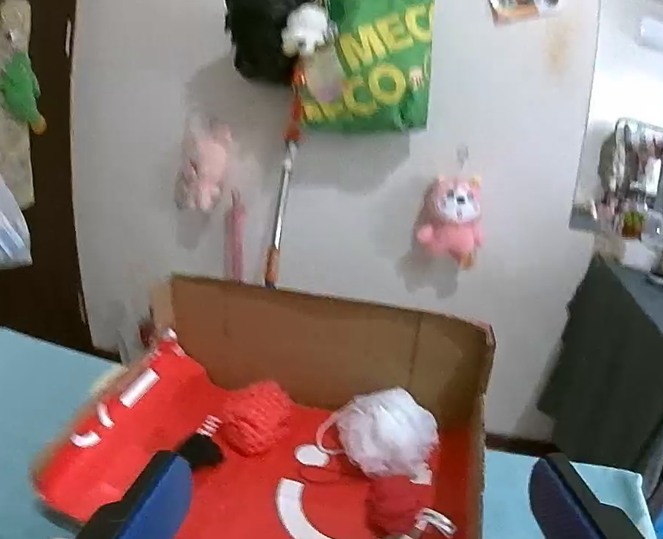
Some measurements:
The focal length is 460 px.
Prompt: what is distance of the spot at (97,227) to the camera
Response: 63.9 in

Prompt: Please compare the spot at (292,264) and the spot at (459,143) and say which is nearer to the camera.
Response: the spot at (459,143)

Prompt: Compute the depth of the spot at (549,382) in camera coordinates.
Response: 51.5 in

Prompt: Which has more distance from the camera: the spot at (357,339) or the spot at (460,95)?
Response: the spot at (460,95)

